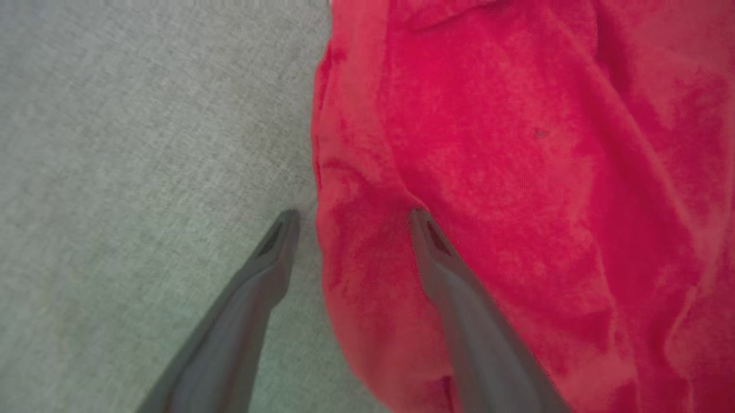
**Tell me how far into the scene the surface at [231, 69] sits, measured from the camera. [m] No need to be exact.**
Roughly 0.08 m.

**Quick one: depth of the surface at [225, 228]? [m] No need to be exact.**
Maybe 0.08 m.

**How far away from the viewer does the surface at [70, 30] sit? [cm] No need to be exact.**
About 8 cm from the camera.

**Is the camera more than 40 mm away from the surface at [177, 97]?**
yep

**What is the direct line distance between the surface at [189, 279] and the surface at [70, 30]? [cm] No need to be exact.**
Roughly 8 cm.

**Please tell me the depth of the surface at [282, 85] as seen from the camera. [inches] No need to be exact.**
Around 3 in.

